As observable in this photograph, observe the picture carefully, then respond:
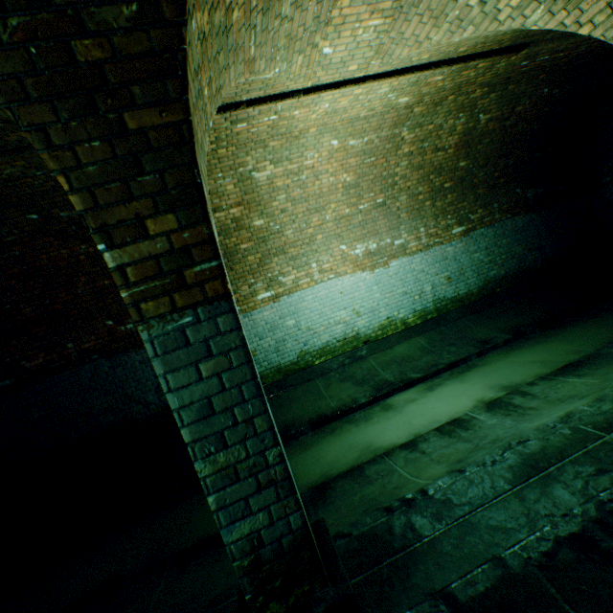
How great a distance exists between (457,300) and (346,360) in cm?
322

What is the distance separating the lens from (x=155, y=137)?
1434 mm

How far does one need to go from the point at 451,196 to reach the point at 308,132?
13.6 ft

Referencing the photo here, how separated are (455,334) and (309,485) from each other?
4.78 m

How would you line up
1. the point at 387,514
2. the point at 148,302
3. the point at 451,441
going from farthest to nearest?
the point at 451,441 > the point at 387,514 > the point at 148,302

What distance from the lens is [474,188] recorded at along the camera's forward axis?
7.54 metres

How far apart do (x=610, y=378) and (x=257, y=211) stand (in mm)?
5738

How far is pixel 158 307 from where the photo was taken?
1492 millimetres

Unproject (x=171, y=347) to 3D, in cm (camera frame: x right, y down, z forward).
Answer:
(-66, 20, 151)

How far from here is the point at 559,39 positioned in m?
5.00

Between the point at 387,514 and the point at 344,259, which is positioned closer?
the point at 387,514

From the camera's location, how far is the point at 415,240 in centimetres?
731

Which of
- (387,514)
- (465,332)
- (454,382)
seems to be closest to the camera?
(387,514)

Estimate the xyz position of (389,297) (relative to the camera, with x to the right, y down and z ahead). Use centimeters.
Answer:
(194, -21, 717)

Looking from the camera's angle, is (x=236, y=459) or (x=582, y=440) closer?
(x=236, y=459)

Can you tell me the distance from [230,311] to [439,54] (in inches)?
198

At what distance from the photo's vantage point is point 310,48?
3.43m

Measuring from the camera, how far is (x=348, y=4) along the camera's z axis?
10.1 ft

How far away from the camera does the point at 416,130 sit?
6117mm

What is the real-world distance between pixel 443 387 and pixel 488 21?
16.0 ft

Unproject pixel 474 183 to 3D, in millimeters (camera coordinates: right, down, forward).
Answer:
(4113, -3012, 7500)

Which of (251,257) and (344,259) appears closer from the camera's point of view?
(251,257)

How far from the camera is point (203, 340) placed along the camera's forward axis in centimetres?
154
